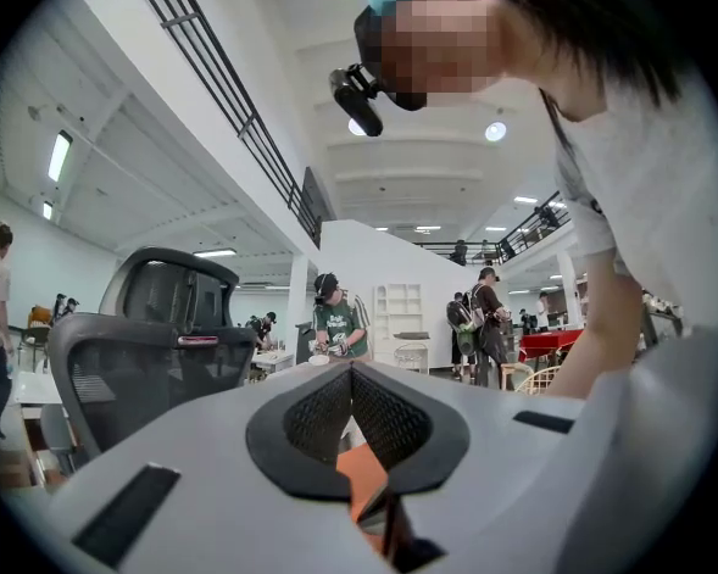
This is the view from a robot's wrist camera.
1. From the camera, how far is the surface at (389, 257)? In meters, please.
4.028 meters or so.
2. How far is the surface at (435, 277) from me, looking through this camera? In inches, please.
Looks like 152.3 inches.
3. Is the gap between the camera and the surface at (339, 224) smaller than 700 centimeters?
Yes
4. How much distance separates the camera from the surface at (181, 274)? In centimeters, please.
Roughly 27.0 centimeters from the viewpoint.
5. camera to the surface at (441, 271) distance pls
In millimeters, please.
Roughly 3907 millimeters from the viewpoint.
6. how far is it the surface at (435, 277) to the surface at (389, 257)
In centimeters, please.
Straight line: 110.5 centimeters.
